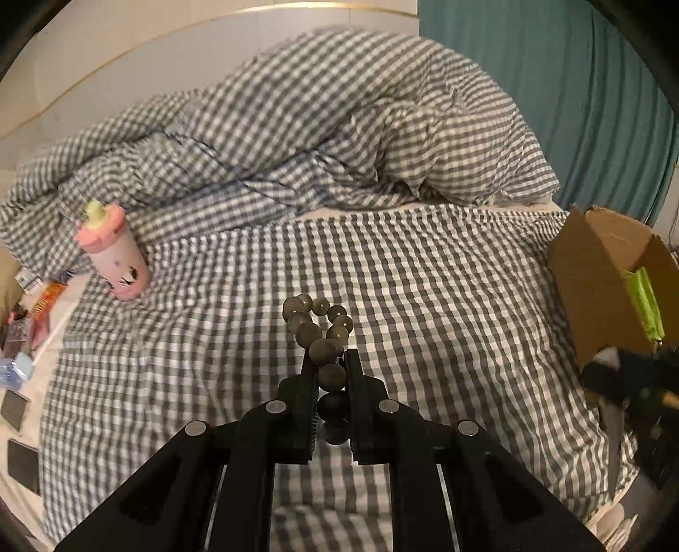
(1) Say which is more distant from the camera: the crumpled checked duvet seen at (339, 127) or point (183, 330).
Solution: The crumpled checked duvet seen at (339, 127)
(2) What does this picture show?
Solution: A black gripper holds a string of dark round beads over a bed with black-and-white checked bedding, with a pink-lidded bottle on the left and an open cardboard box on the right.
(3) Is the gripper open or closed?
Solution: It is closed around an object, with its jaws nearly together.
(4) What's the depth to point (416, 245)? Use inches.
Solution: Approximately 14.9 in
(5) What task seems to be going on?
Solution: Picking up or moving a beaded bracelet
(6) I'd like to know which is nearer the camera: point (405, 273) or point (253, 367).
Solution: Point (253, 367)
